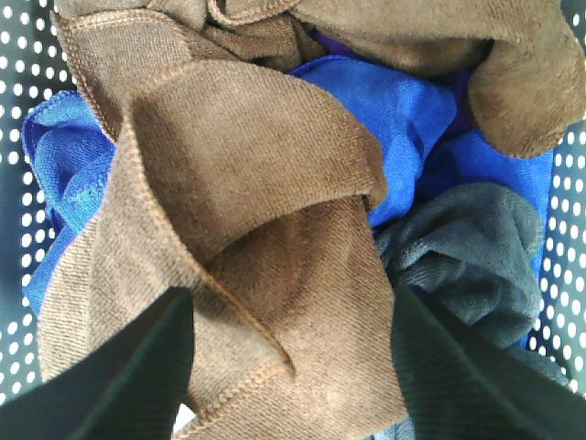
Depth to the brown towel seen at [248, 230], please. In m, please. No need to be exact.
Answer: 0.14
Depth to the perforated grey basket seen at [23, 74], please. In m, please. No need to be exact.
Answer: 0.20
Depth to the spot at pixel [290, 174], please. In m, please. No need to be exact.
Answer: 0.15
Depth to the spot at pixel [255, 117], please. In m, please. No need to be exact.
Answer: 0.15
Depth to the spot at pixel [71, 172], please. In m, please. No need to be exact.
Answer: 0.21
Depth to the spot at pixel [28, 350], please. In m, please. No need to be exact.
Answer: 0.23
